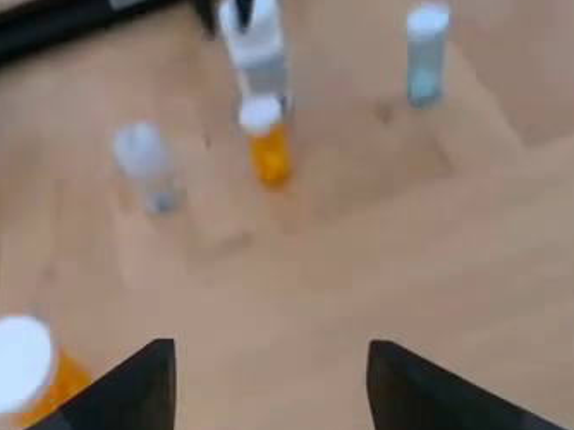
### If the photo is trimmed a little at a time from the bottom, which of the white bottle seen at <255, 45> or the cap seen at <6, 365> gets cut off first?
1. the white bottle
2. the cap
2. the cap

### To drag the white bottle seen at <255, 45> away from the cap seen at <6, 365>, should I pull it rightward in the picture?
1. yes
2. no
1. yes

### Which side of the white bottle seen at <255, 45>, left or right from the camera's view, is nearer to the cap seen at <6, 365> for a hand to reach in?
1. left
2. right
1. left

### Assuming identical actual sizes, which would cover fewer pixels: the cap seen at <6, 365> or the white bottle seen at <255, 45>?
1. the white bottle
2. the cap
1. the white bottle

